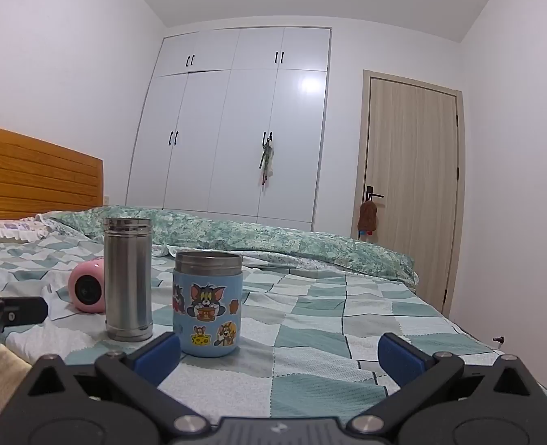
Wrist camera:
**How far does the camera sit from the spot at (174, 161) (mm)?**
2569 millimeters.

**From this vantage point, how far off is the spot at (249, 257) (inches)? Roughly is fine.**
44 inches.

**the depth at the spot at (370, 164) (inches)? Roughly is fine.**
91 inches.

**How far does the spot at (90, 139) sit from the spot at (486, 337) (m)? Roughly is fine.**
3.25 meters.

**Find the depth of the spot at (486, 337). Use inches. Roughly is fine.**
61 inches.

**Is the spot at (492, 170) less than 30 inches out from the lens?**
No.

